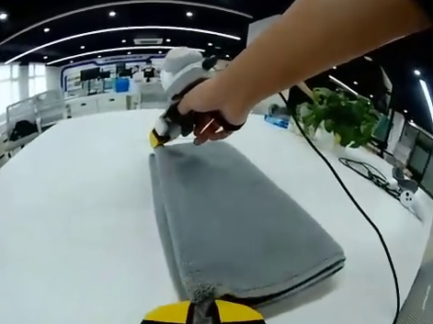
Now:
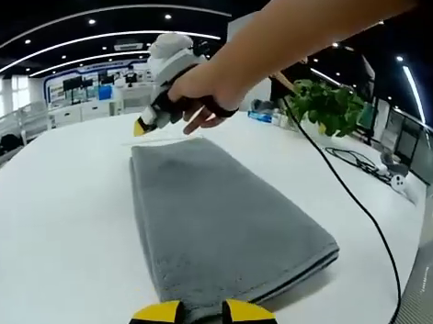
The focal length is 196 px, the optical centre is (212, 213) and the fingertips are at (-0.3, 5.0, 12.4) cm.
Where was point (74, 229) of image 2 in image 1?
[91, 221]
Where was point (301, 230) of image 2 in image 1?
[309, 238]
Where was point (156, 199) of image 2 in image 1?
[178, 199]
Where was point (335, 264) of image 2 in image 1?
[340, 273]
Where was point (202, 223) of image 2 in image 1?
[220, 225]
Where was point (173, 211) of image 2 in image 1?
[193, 211]
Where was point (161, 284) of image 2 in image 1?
[185, 279]
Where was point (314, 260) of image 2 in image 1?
[321, 267]
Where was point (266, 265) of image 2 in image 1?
[275, 269]
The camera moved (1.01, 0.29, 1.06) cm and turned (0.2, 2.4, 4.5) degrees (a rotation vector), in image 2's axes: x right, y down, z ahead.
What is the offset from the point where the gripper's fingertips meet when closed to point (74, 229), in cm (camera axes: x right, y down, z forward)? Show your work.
In image 1: (91, 221)
Lens distortion: too large to triangulate
Depth by eye ≈ 19.1 cm
Right of the camera ≈ -16.6 cm
Down from the camera ≈ 2.0 cm
From the fingertips = (right, down, depth) - fingertips = (-16.6, 2.0, 19.1) - (-0.3, 5.0, 12.4) = (-16.3, -3.0, 6.7) cm
If I closed now, would that point be between the fingertips? no
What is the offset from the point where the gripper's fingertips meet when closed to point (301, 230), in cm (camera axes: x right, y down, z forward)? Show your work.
In image 1: (309, 238)
Lens distortion: too large to triangulate
Depth by eye ≈ 18.5 cm
Right of the camera ≈ 9.1 cm
Down from the camera ≈ 1.8 cm
From the fingertips = (right, down, depth) - fingertips = (9.1, 1.8, 18.5) - (-0.3, 5.0, 12.4) = (9.4, -3.2, 6.1) cm
If I closed now, would that point be between the fingertips? no
